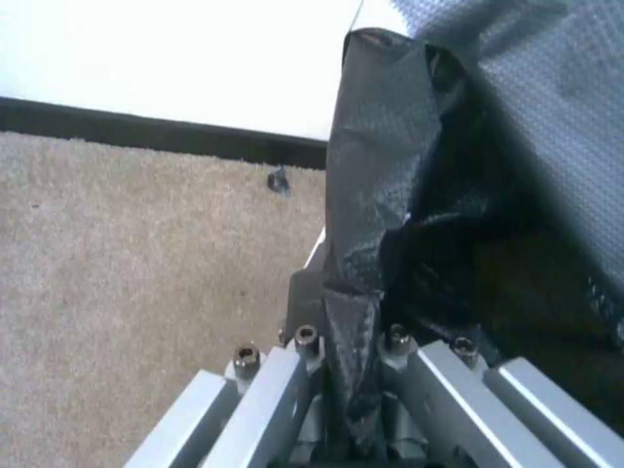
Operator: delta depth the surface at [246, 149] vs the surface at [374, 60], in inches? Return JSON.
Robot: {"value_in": 19.1}
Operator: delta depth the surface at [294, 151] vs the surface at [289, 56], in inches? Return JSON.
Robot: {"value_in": 5.0}
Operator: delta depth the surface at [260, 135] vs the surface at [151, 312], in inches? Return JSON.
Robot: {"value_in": 4.0}
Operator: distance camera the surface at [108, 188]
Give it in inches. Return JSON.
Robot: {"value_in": 20.3}
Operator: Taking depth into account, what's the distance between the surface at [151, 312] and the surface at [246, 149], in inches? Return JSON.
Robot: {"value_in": 10.1}
